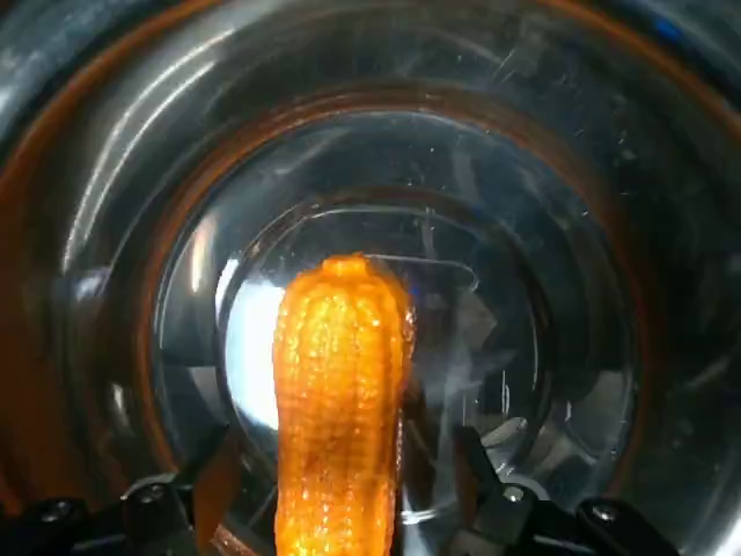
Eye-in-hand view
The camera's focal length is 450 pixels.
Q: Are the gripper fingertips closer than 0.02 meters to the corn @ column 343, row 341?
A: no
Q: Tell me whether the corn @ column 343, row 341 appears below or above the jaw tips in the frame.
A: above
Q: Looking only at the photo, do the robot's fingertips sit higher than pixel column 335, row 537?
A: yes
